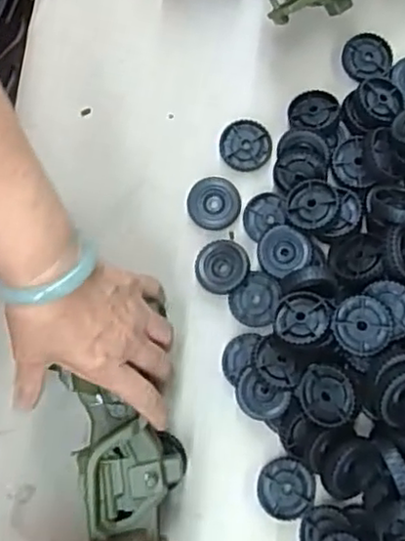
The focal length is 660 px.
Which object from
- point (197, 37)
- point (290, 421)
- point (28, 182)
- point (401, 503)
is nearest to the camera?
point (28, 182)

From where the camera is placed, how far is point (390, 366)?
471 millimetres

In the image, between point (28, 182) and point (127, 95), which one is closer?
point (28, 182)

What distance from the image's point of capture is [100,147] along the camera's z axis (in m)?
0.57

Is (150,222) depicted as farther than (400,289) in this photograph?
Yes

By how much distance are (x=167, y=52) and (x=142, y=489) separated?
1.176ft

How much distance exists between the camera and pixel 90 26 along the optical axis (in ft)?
1.89

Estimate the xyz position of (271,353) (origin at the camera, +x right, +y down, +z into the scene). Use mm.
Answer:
(55, 63, 524)

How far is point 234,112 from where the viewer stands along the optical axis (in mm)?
556

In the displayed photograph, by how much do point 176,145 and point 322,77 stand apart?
0.469ft

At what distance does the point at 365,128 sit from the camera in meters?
0.54

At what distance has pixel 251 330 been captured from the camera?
0.55m

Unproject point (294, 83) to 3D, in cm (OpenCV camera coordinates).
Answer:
(8.1, -16.5, 56.1)

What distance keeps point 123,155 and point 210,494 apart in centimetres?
28.4

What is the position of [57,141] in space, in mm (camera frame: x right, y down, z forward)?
(-126, -113, 567)

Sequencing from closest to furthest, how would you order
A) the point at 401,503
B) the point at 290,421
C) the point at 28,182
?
the point at 28,182 < the point at 401,503 < the point at 290,421

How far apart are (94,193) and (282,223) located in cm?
16.2

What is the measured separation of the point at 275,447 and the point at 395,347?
131 mm

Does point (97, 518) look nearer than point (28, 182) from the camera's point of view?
No

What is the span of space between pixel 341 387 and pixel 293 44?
0.30 m

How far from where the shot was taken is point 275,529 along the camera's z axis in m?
0.54

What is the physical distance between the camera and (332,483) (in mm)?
505

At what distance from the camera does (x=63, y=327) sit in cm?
41.9
